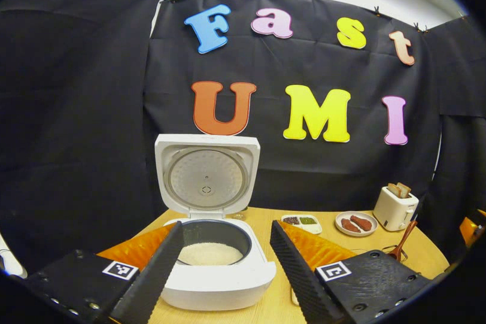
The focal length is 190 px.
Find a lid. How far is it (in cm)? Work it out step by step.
Location: (206, 177)
Edges: (157, 174), (255, 176)
Span in the image = √((255 - 157)² + (176 - 174)²) = 98 px
True span ≈ 22.1 cm
Distance = focal length × true span / span in the image = 190 × 22.1 / 98 = 42.8 cm
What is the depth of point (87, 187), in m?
0.596
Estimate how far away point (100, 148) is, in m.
0.658
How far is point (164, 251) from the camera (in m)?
0.095
